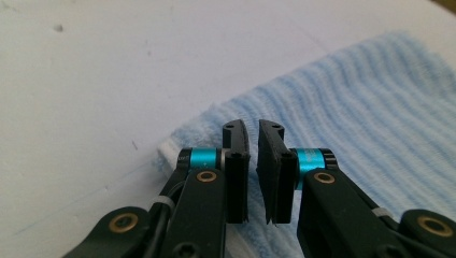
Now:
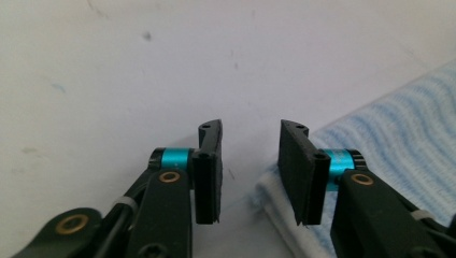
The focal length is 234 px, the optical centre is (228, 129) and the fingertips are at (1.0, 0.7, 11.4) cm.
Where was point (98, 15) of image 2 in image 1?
[4, 8]
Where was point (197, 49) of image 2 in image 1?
[111, 40]
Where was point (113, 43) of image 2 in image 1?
[20, 34]
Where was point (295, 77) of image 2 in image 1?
[207, 62]
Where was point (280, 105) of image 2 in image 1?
[190, 86]
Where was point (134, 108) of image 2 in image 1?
[40, 92]
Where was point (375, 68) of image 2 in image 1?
[282, 51]
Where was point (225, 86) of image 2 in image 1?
[136, 71]
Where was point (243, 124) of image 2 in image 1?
[151, 102]
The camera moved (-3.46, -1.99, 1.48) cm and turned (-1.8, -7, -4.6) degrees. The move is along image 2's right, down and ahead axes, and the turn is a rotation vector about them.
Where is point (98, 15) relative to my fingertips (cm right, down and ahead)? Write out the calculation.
In image 1: (4, 8)
Lens distortion: small
Without the rotation = (4, 8) rotated by (1.8, 7, 4.6) degrees = (60, -4)
Shift in x = 60 - 98 = -38 px
Pixels from centre = 60 - 228 = -168 px
Depth = (focal length * move right - pixels from centre * move ahead) / shift = (234 * (-3.46) - (-168) * 1.48) / (-38) = (-809.64 - (-248.64)) / (-38) = -561 / (-38) = 14.8 cm
Right of the camera = (x - centre x) * depth / focal length = (98 - 228) * 14.8 / 234 = -8.2 cm
Down from the camera = (y - centre y) * depth / focal length = (15 - 129) * 14.8 / 234 = -7.2 cm
From the fingertips = (right, down, depth) - fingertips = (-8.2, -7.2, 14.8) - (1.0, 0.7, 11.4) = (-9.2, -7.9, 3.4) cm
Is that point where the fingertips would close? no
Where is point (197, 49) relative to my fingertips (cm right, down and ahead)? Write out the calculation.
In image 1: (111, 40)
Lens distortion: small
Without the rotation = (111, 40) rotated by (1.8, 7, 4.6) degrees = (151, 28)
Shift in x = 151 - 197 = -46 px
Pixels from centre = 151 - 228 = -77 px
Depth = (focal length * move right - pixels from centre * move ahead) / shift = (234 * (-3.46) - (-77) * 1.48) / (-46) = (-809.64 - (-113.96)) / (-46) = -695.68 / (-46) = 15.1 cm
Right of the camera = (x - centre x) * depth / focal length = (197 - 228) * 15.1 / 234 = -2.0 cm
Down from the camera = (y - centre y) * depth / focal length = (49 - 129) * 15.1 / 234 = -5.2 cm
From the fingertips = (right, down, depth) - fingertips = (-2.0, -5.2, 15.1) - (1.0, 0.7, 11.4) = (-3.0, -5.9, 3.7) cm
Is that point where the fingertips would close? no
